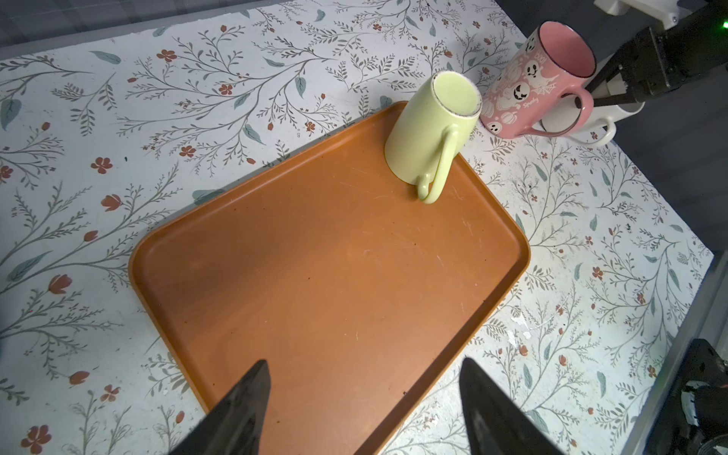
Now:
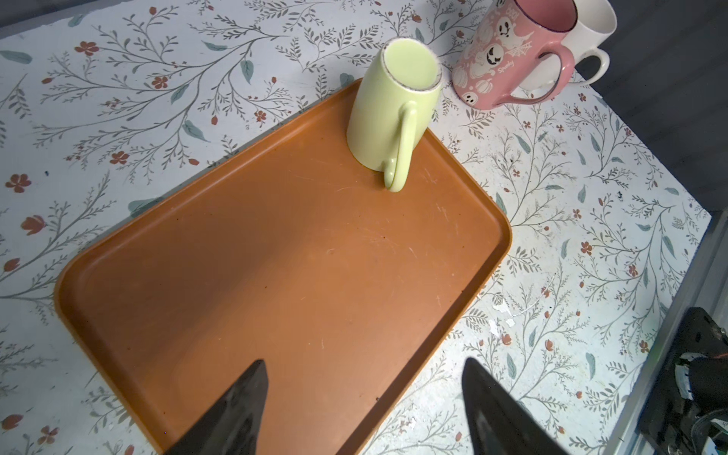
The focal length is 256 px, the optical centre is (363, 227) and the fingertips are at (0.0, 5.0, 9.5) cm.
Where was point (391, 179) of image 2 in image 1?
[426, 192]
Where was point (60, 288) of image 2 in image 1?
[133, 260]
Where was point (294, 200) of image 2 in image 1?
[337, 202]
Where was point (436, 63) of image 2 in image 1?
[477, 94]
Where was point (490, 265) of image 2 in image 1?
[510, 280]
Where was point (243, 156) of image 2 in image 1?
[295, 160]
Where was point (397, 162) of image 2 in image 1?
[435, 177]
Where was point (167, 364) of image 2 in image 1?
[218, 340]
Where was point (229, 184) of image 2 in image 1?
[281, 183]
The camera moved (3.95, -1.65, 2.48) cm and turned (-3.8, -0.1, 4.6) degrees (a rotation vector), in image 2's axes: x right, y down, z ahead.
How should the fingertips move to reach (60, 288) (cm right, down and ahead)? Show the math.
Same point in image 1: (133, 260)
Lens distortion: small
Without the rotation = (133, 260) rotated by (3.8, 0.1, -4.6) degrees = (138, 261)
Parallax in x = 138 - 60 = 78 px
Pixels from centre = 138 - 363 = -225 px
Depth = (focal length * move right - pixels from centre * move ahead) / parallax = (256 * 3.95 - (-225) * 2.48) / 78 = (1011.2 - (-558)) / 78 = 1569.2 / 78 = 20.1 cm
Right of the camera: about -23.9 cm
Down from the camera: about 4.5 cm
Offset = (right, down, depth) - fingertips = (-23.9, 4.5, 20.1) - (0.0, 5.0, 9.5) = (-23.9, -0.5, 10.6) cm
Would closing now pinch that exact spot? no
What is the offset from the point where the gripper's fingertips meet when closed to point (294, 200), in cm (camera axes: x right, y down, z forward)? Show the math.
Same point in image 1: (337, 202)
Lens distortion: small
Without the rotation = (337, 202) rotated by (3.8, 0.1, -4.6) degrees = (335, 187)
Parallax in x = 335 - 294 = 41 px
Pixels from centre = 335 - 363 = -28 px
Depth = (focal length * move right - pixels from centre * move ahead) / parallax = (256 * 3.95 - (-28) * 2.48) / 41 = (1011.2 - (-69.44)) / 41 = 1080.64 / 41 = 26.4 cm
Right of the camera: about -7.1 cm
Down from the camera: about -2.6 cm
Offset = (right, down, depth) - fingertips = (-7.1, -2.6, 26.4) - (0.0, 5.0, 9.5) = (-7.1, -7.6, 16.9) cm
Would closing now pinch that exact spot? no
